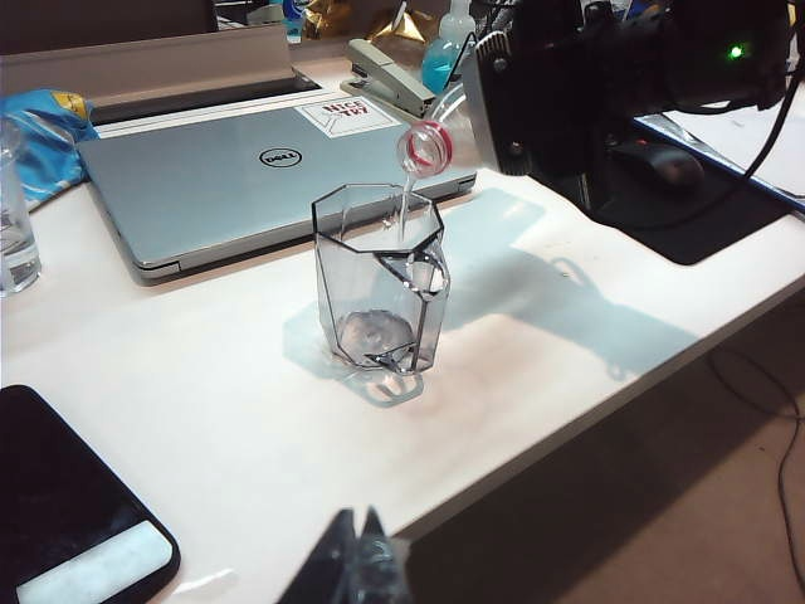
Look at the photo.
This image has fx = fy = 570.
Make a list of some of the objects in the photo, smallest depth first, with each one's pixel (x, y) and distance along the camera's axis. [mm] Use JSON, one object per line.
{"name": "black smartphone", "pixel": [71, 530], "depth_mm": 276}
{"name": "clear glass cup", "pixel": [384, 279], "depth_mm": 320}
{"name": "clear glass cup", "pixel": [20, 261], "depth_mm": 408}
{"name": "silver Dell laptop", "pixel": [180, 199], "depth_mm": 488}
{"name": "blue plastic packet", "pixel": [50, 123], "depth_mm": 542}
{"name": "black mouse pad", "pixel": [633, 200], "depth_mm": 583}
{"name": "black computer mouse", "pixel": [664, 166], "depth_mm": 595}
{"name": "gray stapler", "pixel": [380, 78], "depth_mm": 715}
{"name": "gold foil wrapper", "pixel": [405, 38], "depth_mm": 749}

